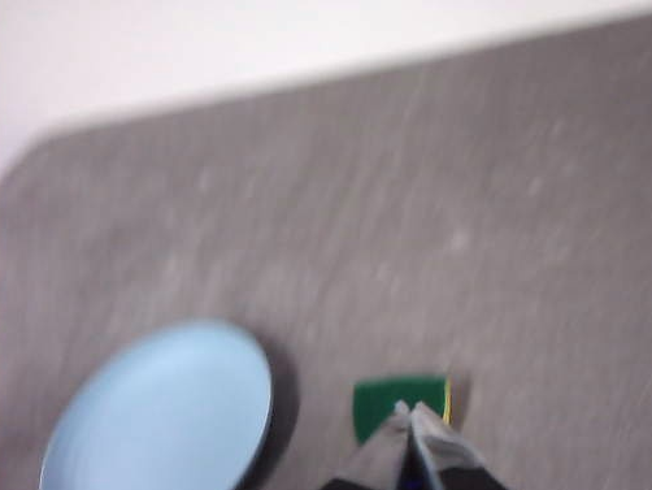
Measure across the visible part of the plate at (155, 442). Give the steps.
Real size ≈ 18.5 cm
Edges: (47, 449), (269, 414)
Size in the image = √((269 − 47)² + (449 − 414)²) = 225 px
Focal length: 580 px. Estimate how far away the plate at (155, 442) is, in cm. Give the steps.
Depth = focal length × real size ÷ size in the image = 580 × 18.5 ÷ 225 = 47.7 cm
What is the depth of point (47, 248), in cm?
72.5
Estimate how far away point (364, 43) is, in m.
0.744
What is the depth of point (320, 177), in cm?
63.7
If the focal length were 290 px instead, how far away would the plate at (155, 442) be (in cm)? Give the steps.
Depth = focal length × real size ÷ size in the image = 290 × 18.5 ÷ 225 = 23.8 cm
